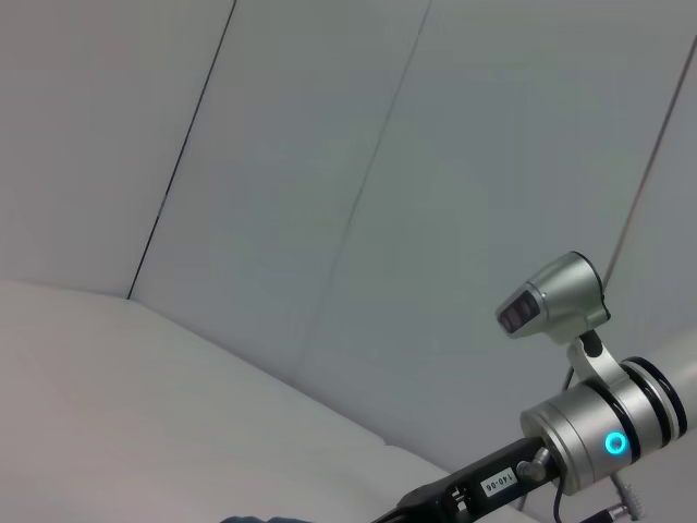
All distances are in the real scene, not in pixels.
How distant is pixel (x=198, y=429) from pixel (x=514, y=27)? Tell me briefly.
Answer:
The distance separating pixel (x=514, y=27) and pixel (x=198, y=429) is roughly 70.4 centimeters.
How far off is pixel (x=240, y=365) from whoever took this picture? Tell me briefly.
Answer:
The distance from the camera to pixel (x=240, y=365) is 104.9 centimeters.
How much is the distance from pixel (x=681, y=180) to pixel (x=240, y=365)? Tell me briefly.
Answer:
Pixel (x=681, y=180) and pixel (x=240, y=365) are 67.3 centimeters apart.
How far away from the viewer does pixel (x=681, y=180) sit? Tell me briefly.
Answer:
The depth of pixel (x=681, y=180) is 82.3 centimeters.
